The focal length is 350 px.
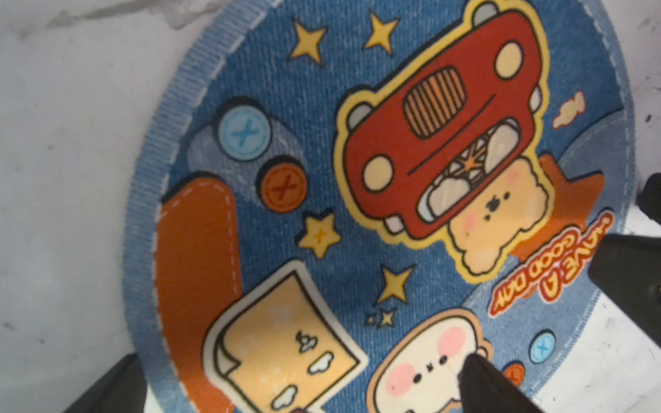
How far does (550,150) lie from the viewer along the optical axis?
0.125 m

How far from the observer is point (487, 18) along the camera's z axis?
3.96 inches

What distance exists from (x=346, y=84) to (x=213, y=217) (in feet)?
0.154

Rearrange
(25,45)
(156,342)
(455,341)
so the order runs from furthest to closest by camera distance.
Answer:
(455,341)
(156,342)
(25,45)

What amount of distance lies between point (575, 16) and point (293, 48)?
94 millimetres

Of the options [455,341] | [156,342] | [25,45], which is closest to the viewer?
[25,45]

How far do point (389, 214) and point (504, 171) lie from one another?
4.3 cm

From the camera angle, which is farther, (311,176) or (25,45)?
(311,176)

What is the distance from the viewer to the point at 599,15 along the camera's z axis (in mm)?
116

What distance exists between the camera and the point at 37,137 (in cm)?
7.1

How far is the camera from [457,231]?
4.71 inches

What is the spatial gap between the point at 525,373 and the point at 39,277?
17.2cm

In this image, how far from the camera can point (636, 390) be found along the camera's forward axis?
19.7cm

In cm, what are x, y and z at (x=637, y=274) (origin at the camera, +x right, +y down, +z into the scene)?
(8.7, 1.7, 10.8)

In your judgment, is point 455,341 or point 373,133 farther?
point 455,341

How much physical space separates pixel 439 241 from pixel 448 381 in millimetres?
55

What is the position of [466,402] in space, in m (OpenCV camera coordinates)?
(0.036, 0.049, 0.102)

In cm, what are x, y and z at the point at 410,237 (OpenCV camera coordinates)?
(2.5, 0.9, 11.3)

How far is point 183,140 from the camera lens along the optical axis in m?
0.082

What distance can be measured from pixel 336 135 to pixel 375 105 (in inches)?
0.52

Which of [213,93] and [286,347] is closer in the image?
[213,93]

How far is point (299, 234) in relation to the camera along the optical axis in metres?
0.099

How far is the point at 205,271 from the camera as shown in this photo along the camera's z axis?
9.2cm
